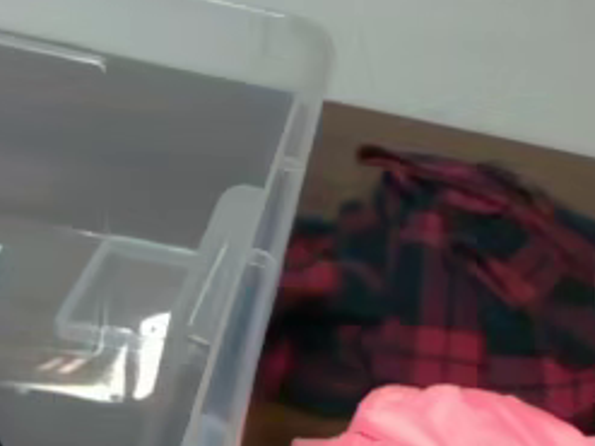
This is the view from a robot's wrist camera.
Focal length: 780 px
The camera is separated from the point at <34, 102> by 15 inches.
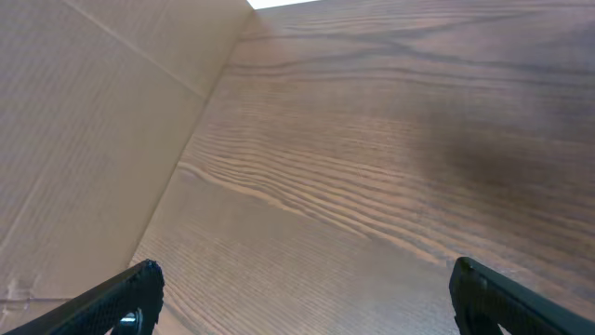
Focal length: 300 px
The camera is separated from the point at <307, 165> by 16 inches.
